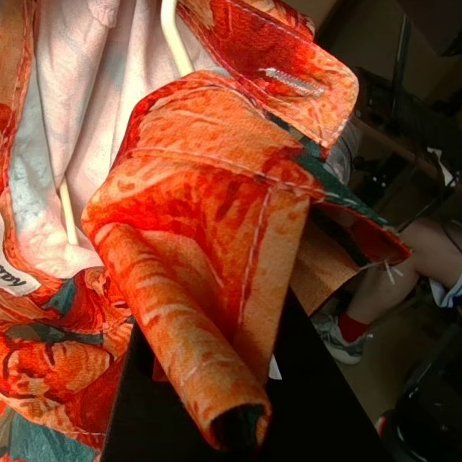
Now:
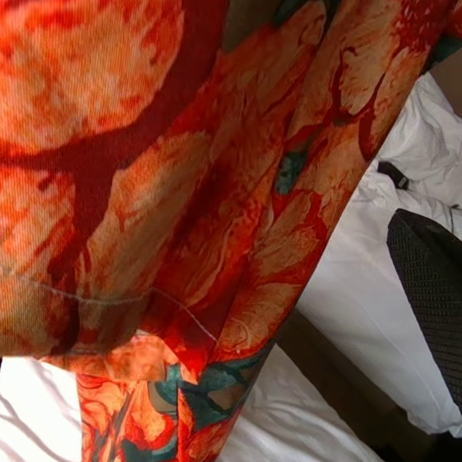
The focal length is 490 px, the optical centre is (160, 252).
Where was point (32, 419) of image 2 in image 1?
out of view
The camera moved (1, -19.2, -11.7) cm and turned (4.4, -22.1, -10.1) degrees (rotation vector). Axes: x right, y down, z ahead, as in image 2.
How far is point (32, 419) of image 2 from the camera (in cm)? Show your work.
In image 1: out of view, so can't triangulate
Depth by eye ≈ 62.5 cm
